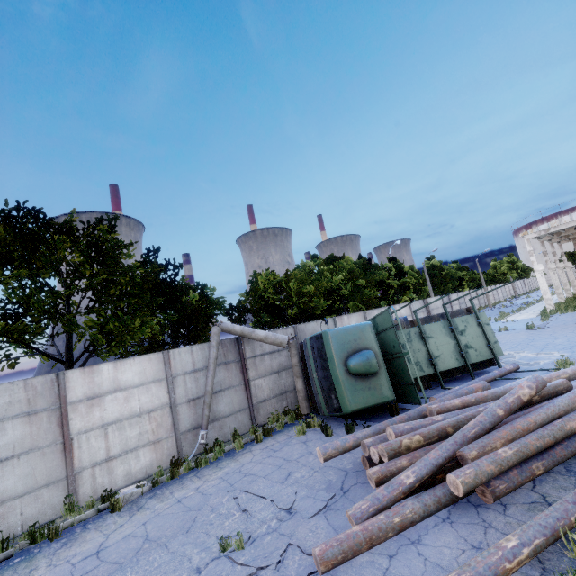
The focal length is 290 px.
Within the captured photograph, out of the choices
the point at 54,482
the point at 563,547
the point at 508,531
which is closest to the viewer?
the point at 563,547

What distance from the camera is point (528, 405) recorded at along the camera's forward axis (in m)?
6.95

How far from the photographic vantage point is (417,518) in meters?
4.79

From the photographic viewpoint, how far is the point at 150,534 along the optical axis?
20.1 ft

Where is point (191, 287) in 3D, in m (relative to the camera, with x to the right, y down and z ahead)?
(-4.96, -0.02, 14.77)

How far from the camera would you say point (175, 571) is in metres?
4.91

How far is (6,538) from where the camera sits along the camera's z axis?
256 inches

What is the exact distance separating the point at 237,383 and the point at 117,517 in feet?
17.1

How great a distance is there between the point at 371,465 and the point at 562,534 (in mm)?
3467

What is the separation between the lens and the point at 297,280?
17.5 meters

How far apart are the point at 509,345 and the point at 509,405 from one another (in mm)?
14122

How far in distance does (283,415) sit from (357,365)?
397 centimetres

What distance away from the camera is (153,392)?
9.66 meters

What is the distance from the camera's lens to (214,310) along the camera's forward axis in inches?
686

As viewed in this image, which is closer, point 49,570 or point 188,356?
point 49,570

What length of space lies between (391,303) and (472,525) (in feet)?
73.0

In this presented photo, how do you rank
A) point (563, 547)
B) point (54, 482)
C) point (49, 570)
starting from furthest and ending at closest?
point (54, 482) → point (49, 570) → point (563, 547)

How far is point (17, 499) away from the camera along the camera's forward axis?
23.7 feet

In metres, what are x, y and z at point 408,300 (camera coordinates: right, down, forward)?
(9.80, 0.99, 23.50)

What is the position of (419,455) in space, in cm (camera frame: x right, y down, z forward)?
(270, 343, 589)

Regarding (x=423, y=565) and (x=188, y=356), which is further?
(x=188, y=356)

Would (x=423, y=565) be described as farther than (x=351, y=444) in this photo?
No

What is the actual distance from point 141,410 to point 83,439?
5.26 feet
